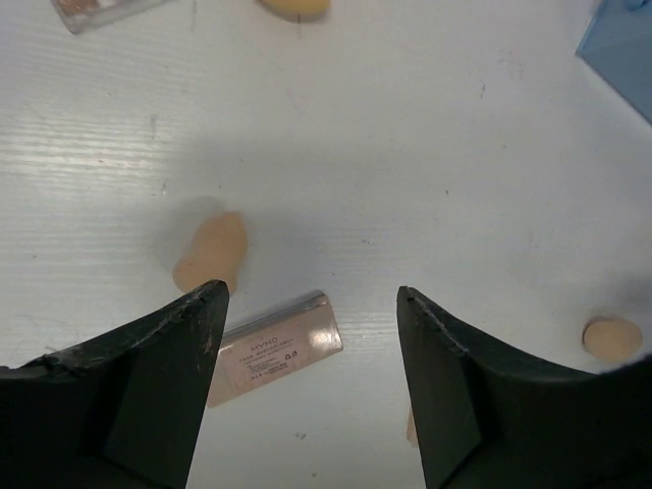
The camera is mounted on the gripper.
[request] Depth of the spot at (77,332) from the viewer?
A) 0.247 metres B) 0.462 metres
[reply] A) 0.247 metres
[request] does the camera sit more than 0.21 metres from the spot at (350,356)
A) Yes B) No
[reply] A) Yes
[request] Give me the range from the camera to the spot at (321,60).
A) 0.422 metres B) 0.265 metres
[reply] B) 0.265 metres
[request] Does the spot at (398,416) or the spot at (272,136) sit farther from the camera?
A) the spot at (272,136) B) the spot at (398,416)
[reply] B) the spot at (398,416)
[request] If I drew a straight line from the spot at (125,344) to the spot at (272,136), how long would it be?
A) 0.360 metres B) 0.202 metres
[reply] B) 0.202 metres
